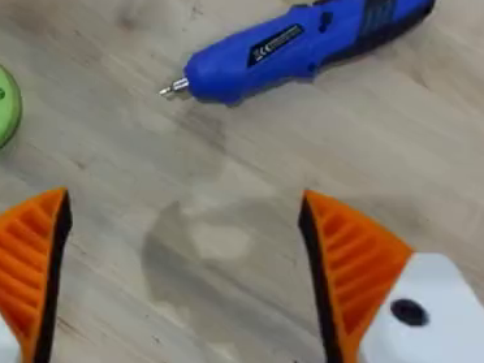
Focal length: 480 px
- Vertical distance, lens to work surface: 16.3 inches
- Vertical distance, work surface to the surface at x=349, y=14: 1.6 inches
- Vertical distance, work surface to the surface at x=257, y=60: 1.7 inches
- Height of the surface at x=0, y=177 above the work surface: 0.0 inches
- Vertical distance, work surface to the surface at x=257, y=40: 1.7 inches
